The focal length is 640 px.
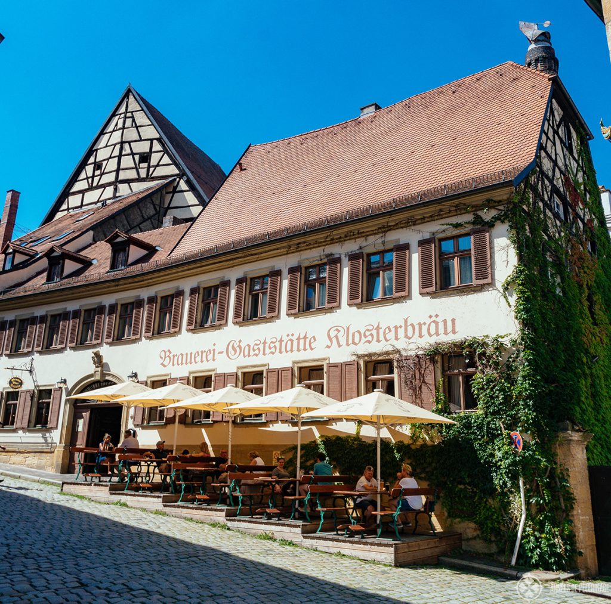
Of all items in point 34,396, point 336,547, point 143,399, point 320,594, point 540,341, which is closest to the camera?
point 320,594

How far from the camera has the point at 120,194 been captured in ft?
96.2

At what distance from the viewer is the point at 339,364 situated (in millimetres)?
14547

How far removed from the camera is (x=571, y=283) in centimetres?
1480

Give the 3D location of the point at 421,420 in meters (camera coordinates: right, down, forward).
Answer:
(2.01, 2.05, 11.07)

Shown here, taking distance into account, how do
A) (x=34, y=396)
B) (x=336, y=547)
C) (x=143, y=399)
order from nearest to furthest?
(x=336, y=547) < (x=143, y=399) < (x=34, y=396)

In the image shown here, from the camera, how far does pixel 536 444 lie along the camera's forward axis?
37.1 ft

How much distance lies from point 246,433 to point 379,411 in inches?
249

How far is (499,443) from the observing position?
11617 millimetres

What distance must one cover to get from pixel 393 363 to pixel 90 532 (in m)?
6.91

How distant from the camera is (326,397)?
12992mm

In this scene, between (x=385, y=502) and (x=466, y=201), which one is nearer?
(x=385, y=502)

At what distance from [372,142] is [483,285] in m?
8.16

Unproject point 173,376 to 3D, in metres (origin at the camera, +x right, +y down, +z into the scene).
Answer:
(-3.70, 2.10, 18.02)

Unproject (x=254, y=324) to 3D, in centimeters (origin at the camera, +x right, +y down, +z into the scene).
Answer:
(-133, 59, 1666)

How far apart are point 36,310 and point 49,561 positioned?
16196 mm

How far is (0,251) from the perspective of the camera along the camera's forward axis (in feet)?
94.3

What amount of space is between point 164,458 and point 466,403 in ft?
22.9

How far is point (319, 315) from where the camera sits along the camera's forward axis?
15398mm

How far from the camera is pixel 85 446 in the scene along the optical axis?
66.0ft

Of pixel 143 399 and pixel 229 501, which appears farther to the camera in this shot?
pixel 143 399

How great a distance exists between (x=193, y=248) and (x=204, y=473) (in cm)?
786

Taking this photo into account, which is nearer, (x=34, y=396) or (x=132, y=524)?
(x=132, y=524)
